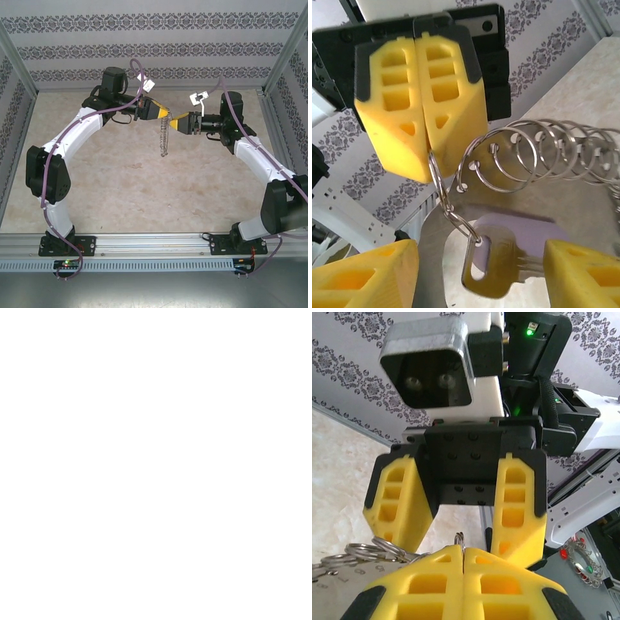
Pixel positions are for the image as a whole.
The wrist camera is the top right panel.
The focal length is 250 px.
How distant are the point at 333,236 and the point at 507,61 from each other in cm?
158.8

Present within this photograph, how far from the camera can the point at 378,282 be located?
0.064 meters

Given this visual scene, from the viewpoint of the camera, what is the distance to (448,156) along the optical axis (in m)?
0.094

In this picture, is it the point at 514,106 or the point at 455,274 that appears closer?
the point at 455,274

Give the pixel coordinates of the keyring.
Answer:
[563, 154]

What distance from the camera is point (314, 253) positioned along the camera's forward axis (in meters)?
1.319

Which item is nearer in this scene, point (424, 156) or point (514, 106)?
point (424, 156)

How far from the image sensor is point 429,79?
103 mm

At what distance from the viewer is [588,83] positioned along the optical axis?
2.023 ft

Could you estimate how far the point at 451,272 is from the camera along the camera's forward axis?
546mm

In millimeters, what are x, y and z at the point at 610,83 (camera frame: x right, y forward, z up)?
(328, 555, 162)

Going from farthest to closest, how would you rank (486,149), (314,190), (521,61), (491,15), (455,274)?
(521,61)
(455,274)
(314,190)
(491,15)
(486,149)

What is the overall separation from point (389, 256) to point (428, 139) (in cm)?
4.1

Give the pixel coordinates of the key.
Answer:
[506, 247]

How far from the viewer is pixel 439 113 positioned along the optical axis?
9.4 centimetres

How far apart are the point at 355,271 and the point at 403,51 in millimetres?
89

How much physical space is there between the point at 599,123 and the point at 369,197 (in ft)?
2.343

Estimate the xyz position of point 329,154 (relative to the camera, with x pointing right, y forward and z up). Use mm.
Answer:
(-404, 767, -3)

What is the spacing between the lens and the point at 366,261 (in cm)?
7.5
